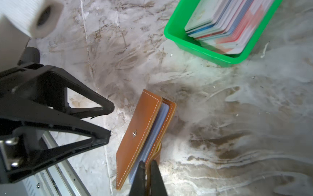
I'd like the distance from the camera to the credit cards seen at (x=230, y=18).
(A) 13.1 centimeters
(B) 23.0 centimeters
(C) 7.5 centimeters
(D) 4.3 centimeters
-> A
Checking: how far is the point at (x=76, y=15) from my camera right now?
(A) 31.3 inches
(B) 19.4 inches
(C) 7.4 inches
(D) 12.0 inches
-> D
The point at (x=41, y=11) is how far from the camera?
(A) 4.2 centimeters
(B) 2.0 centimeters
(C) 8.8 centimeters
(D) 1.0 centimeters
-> C
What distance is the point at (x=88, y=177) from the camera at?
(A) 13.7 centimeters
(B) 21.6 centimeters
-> B
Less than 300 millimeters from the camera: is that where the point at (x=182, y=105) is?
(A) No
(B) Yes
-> B
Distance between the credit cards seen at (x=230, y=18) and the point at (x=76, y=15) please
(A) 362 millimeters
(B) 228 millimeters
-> A
